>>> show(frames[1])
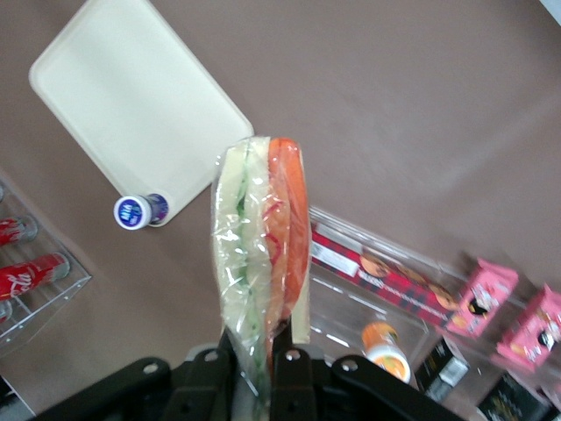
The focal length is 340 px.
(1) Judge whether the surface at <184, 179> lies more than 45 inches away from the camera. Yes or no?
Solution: no
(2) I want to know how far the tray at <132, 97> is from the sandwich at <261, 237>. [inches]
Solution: They're about 22.4 inches apart.
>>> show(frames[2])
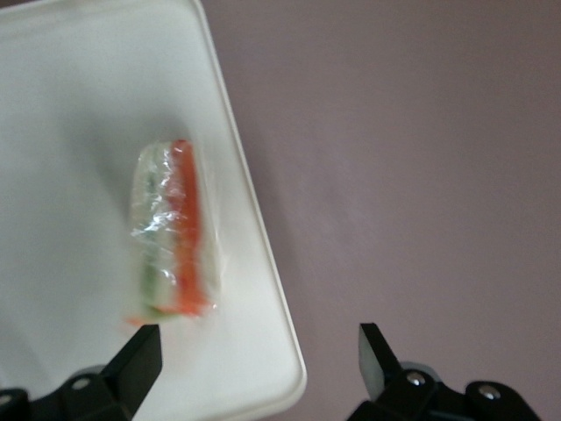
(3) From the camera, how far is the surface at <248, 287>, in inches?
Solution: 11.6 inches, roughly.
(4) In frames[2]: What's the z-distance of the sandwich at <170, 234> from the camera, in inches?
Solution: 9.8 inches or so.
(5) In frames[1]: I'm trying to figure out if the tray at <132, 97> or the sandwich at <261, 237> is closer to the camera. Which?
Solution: The closer one is the sandwich.
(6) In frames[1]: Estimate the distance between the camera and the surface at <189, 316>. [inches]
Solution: Its depth is about 25.0 inches.
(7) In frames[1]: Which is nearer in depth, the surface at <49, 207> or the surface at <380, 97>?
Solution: I'd say the surface at <380, 97>.
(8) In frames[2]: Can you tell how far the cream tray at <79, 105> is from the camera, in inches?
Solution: 10.3 inches or so.
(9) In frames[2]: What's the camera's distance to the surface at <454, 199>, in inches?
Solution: 12.0 inches or so.
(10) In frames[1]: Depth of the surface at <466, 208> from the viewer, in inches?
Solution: The depth is 21.1 inches.
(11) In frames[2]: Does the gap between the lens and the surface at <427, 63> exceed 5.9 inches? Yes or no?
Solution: yes
